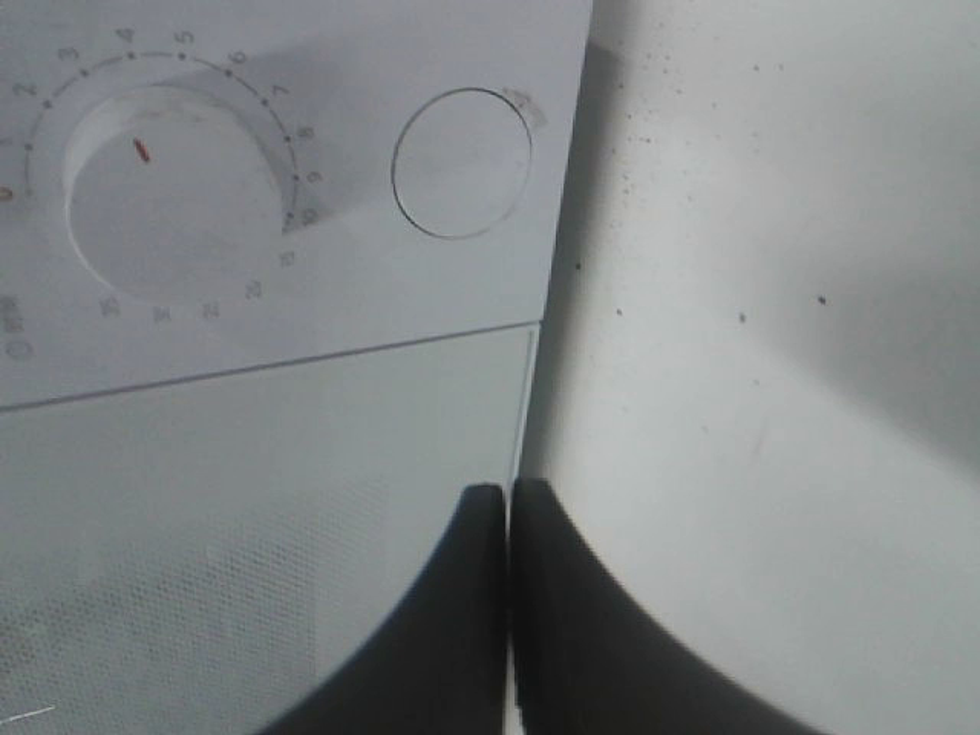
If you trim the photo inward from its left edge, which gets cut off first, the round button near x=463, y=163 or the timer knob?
the timer knob
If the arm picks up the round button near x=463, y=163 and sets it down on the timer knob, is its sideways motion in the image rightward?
no
